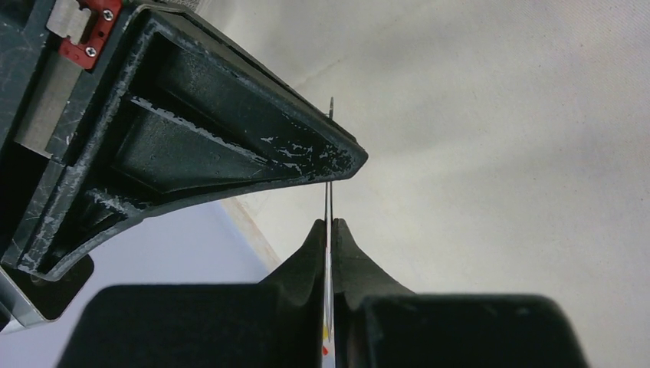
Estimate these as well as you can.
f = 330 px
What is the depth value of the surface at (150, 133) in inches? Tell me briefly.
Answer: Depth: 4.2 inches.
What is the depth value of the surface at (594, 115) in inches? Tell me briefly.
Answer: Depth: 6.1 inches.
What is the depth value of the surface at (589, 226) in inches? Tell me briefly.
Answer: Depth: 7.4 inches.
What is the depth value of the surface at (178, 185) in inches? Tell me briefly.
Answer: Depth: 4.6 inches.
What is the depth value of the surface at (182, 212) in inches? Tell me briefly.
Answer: Depth: 24.2 inches.
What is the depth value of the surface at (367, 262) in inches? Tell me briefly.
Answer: Depth: 3.7 inches.
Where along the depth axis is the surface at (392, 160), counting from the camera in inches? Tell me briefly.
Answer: About 10.2 inches from the camera.
